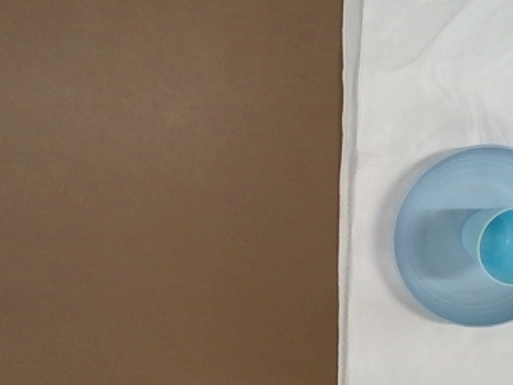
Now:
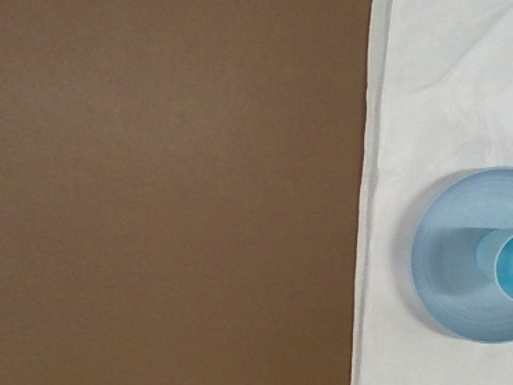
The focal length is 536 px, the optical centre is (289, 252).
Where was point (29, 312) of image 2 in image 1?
[9, 310]
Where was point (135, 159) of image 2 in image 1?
[109, 150]
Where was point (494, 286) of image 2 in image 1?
[479, 268]
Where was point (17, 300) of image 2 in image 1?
out of view
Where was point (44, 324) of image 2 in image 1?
[25, 322]
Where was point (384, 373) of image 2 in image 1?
[371, 361]
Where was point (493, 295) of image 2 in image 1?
[479, 278]
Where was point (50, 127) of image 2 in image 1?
[21, 121]
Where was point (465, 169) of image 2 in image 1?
[447, 148]
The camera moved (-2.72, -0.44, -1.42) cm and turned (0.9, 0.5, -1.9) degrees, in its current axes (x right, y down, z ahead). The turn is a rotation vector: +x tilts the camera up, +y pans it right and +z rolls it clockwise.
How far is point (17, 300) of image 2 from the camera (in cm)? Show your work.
Match in image 1: out of view, so can't triangulate
Depth ≈ 62.9 cm
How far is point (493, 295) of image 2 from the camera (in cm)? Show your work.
Match in image 1: (479, 278)
Lens distortion: small
Without the rotation = (479, 278) rotated by (-0.9, -0.5, 1.9) degrees = (473, 293)
Shift in x = 473 − 493 = -20 px
Pixels from centre = 473 − 289 = 184 px
Depth = (focal length × move right − pixels from centre × move ahead) / shift = (536 × (-2.72) − 184 × (-1.42)) / (-20) = (-1457.92 − (-261.28)) / (-20) = -1196.64 / (-20) = 59.8 cm
